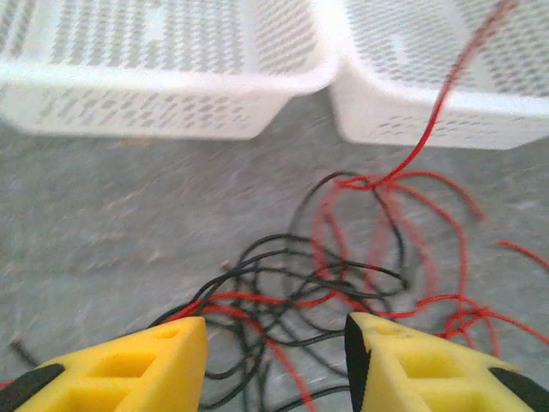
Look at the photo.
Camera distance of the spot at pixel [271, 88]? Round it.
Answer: roughly 19 centimetres
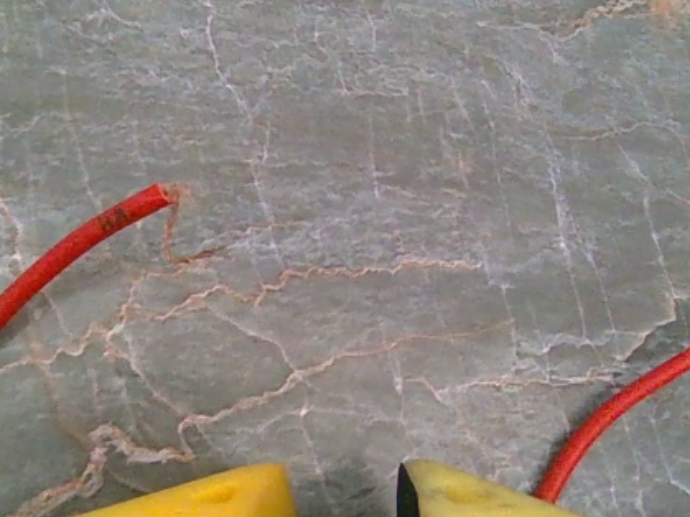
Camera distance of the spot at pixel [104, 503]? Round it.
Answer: roughly 10 centimetres
